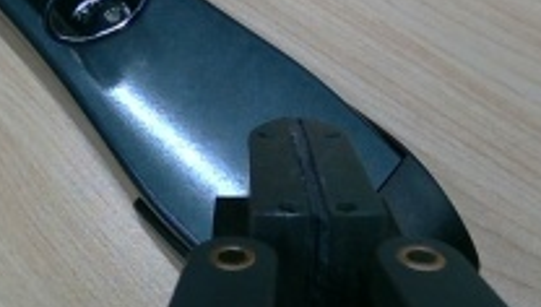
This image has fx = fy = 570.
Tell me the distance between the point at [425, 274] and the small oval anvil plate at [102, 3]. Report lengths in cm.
11.1 centimeters
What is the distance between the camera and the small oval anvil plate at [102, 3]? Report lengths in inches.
5.6 inches
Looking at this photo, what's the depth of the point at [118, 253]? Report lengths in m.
0.128 meters
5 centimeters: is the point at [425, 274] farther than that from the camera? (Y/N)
Y
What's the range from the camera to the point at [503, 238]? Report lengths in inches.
4.9 inches
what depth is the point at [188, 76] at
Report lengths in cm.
13.3 centimeters
